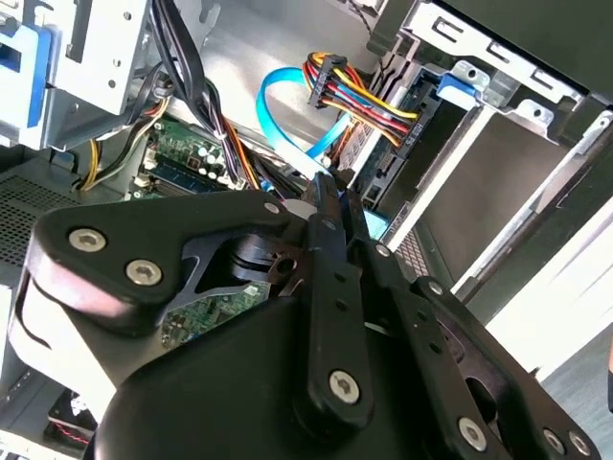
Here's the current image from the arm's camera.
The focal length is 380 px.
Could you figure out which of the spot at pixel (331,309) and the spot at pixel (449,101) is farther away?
The spot at pixel (449,101) is the farther one.

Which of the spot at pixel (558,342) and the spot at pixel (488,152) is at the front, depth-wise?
The spot at pixel (488,152) sits closer.

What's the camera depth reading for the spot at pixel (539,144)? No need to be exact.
22 cm, roughly.

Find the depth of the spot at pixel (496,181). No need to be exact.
The spot at pixel (496,181) sits about 25 cm away.

